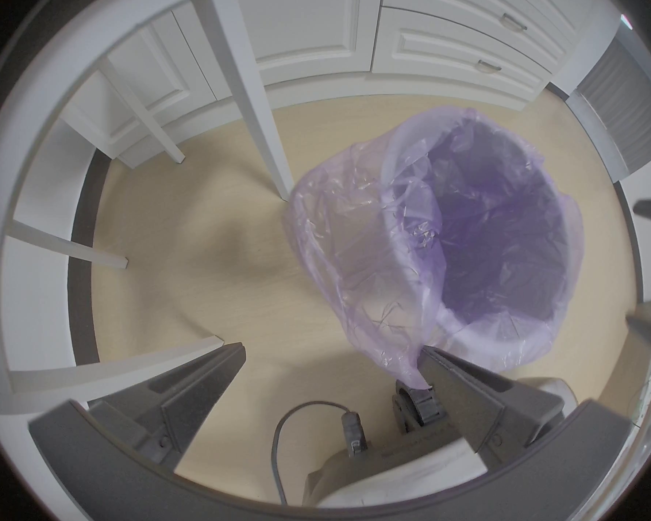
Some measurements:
### Please tell me the depth of the spot at pixel <161, 285> as seen from the camera. [cm] Roughly is fine. Don't use digits.
Thirty-six centimetres

### is the spot at pixel <455, 150> more distant from the lens than the spot at pixel <404, 400>
(Y/N)
N

### Depth to the spot at pixel <461, 201>, please. [cm] Roughly is fine. Don't use digits.
Twenty-one centimetres

### What's the distance to the spot at pixel <353, 99> from the camera position? [cm] Roughly is fine. Don't use digits.
Forty-four centimetres

### Between the spot at pixel <461, 201> and the spot at pixel <455, 150>, how far is it? [cm] Roughly is fine. Don't use digits.
Seven centimetres

### which one closer to camera, the spot at pixel <384, 395> or the spot at pixel <443, 191>?
The spot at pixel <443, 191>

### Find the distance between the spot at pixel <404, 400> and the spot at pixel <353, 99>. [cm] Roughly is fine. Don't use digits.
Seventy-one centimetres

### How far is the spot at pixel <161, 285> from the spot at pixel <443, 191>? [cm] Roughly is fine. Don't use digits.
Fifty-seven centimetres

